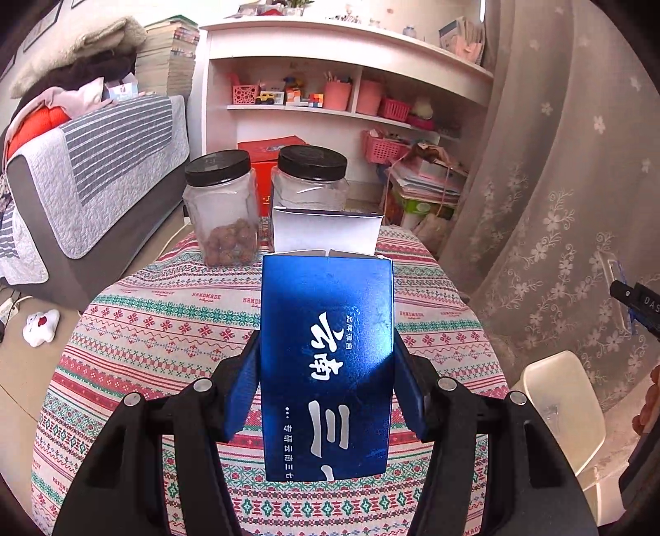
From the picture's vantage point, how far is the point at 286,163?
288 millimetres

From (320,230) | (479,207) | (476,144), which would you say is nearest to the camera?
(320,230)

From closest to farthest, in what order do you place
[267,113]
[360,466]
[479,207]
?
[360,466] → [479,207] → [267,113]

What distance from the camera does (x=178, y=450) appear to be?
47 millimetres

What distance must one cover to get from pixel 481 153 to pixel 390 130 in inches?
21.34

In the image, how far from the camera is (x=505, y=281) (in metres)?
0.468

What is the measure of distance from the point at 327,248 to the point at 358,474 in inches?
4.46

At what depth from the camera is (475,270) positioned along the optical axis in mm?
683

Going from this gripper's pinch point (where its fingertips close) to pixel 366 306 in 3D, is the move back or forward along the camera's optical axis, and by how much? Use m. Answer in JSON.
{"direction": "back", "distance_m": 0.020}

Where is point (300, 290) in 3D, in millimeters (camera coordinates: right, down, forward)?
(-11, 8, 109)

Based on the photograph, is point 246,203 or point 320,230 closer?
point 320,230

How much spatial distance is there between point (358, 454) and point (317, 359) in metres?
0.049

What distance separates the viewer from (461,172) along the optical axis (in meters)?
0.770

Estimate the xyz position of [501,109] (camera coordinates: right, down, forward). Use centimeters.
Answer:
(45.6, -42.2, 43.5)

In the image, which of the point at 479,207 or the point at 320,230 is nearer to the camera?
the point at 320,230

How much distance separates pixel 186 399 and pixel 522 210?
76.5 centimetres

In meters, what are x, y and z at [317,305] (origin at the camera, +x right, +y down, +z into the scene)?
(-0.003, 0.014, 0.108)

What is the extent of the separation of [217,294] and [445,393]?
0.298 m

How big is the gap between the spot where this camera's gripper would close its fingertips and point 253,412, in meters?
0.154

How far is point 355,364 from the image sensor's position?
0.338ft

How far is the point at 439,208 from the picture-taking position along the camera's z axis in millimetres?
820

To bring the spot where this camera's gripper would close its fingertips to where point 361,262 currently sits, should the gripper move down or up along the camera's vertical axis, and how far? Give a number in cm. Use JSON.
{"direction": "up", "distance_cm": 3.9}

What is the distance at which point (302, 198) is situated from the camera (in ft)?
1.000

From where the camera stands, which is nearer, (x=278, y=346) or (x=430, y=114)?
(x=278, y=346)

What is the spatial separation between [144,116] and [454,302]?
0.944 m

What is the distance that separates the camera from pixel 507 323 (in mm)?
486

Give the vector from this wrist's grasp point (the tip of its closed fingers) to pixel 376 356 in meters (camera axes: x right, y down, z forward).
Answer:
(0.023, 0.002, -0.025)
